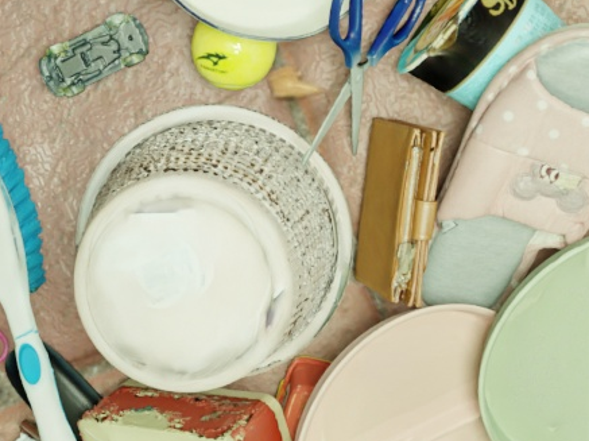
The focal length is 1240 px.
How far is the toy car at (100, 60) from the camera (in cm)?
97.8
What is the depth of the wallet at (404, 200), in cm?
93.4
